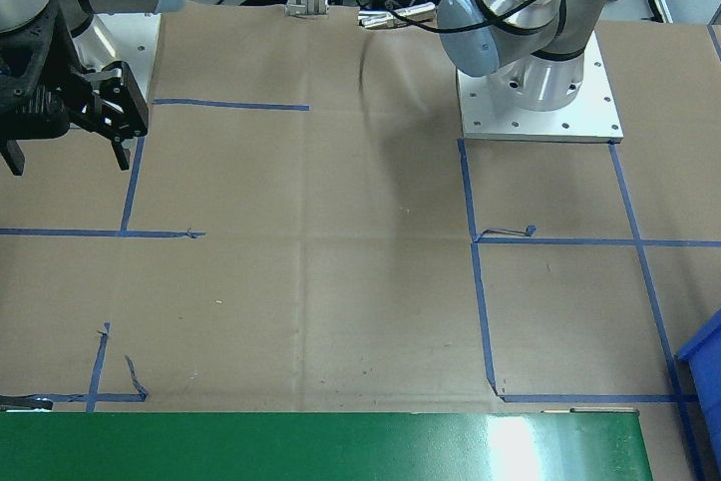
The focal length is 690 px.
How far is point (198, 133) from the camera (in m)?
1.054
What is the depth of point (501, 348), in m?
0.902
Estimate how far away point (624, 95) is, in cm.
115.0
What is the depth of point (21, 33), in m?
0.460
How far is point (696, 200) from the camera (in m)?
1.038
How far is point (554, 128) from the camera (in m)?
1.087
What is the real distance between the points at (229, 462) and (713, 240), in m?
0.746
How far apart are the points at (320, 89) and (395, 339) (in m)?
0.453
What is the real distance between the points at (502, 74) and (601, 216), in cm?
27.4
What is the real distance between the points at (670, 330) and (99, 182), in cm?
82.2
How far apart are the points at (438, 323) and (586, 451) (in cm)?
24.7
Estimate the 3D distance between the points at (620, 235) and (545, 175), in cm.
14.3
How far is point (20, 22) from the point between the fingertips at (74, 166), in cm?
18.2
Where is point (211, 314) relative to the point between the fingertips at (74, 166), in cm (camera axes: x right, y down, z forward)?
6.5, 14.1, 28.4
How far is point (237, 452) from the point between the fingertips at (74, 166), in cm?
33.6
